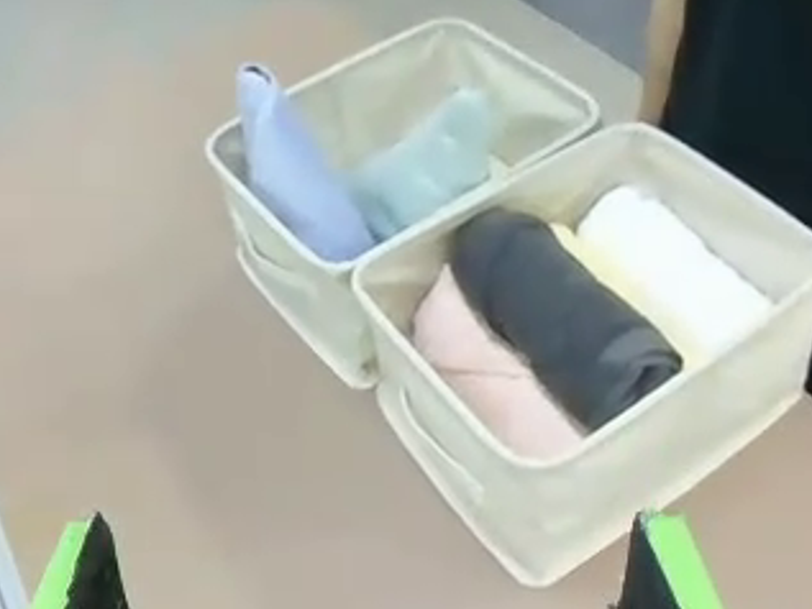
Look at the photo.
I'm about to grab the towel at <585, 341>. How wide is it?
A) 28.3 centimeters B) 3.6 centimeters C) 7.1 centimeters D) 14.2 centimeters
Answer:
C
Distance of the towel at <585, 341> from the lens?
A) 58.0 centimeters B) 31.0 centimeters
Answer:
A
